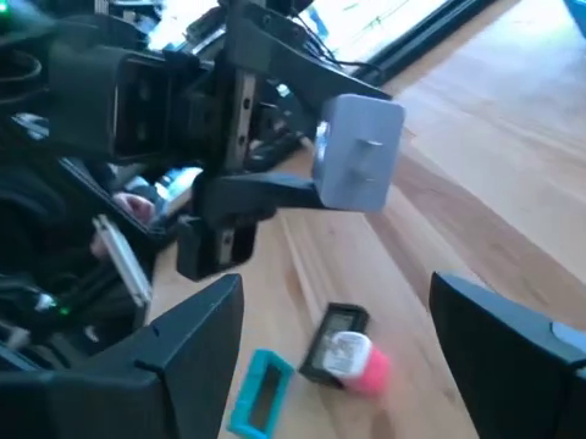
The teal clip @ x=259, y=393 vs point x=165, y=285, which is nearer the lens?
The teal clip @ x=259, y=393
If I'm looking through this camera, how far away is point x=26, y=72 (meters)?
Around 0.193m
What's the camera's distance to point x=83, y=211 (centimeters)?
Around 60.2cm
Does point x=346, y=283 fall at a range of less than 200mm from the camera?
Nope
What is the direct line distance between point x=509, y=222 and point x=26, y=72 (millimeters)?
Around 317mm
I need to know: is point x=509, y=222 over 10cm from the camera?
Yep
